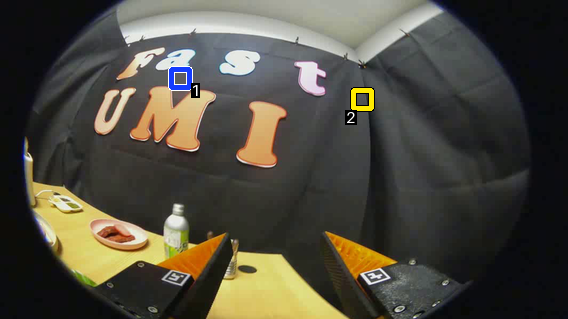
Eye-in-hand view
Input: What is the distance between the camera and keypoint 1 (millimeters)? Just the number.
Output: 696
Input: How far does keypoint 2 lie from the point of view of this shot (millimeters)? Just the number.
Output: 900
